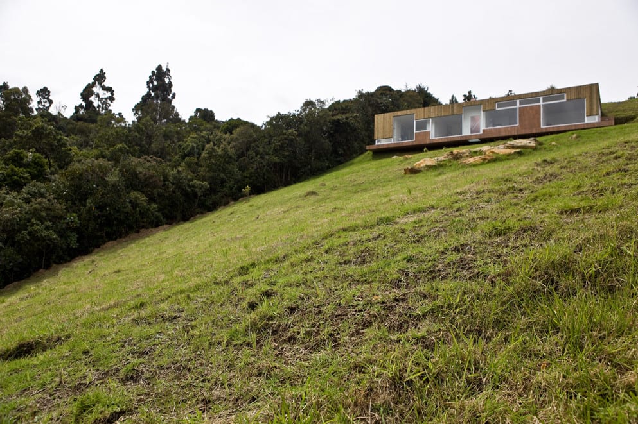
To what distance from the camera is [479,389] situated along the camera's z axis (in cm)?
292

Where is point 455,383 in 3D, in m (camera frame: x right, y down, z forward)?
(1.15, 1.45, 3.00)

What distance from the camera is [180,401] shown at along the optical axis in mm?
3545

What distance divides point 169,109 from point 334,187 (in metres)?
57.6

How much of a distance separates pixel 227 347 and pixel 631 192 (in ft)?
22.7

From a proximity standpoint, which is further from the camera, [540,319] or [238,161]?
[238,161]

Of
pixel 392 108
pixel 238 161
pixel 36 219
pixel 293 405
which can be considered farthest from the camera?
pixel 392 108

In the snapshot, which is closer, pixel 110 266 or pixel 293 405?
pixel 293 405

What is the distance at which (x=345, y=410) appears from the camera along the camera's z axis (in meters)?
2.94

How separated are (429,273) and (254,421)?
295cm

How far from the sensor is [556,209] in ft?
19.7

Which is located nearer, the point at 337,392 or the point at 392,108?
the point at 337,392

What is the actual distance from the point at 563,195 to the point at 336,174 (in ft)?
74.2

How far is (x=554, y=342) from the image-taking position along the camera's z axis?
3139 mm

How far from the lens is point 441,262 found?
5.12m

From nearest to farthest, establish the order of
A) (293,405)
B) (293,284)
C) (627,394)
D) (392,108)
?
(627,394), (293,405), (293,284), (392,108)

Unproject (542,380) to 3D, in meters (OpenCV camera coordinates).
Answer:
(1.75, 1.31, 2.78)

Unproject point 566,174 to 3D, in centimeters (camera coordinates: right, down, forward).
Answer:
(603, -92, 867)

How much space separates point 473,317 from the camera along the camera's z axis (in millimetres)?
3801

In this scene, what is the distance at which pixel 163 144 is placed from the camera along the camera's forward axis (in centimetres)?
3916

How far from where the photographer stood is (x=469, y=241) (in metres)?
5.48

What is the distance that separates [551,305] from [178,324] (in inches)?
191

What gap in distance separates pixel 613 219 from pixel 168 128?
147ft
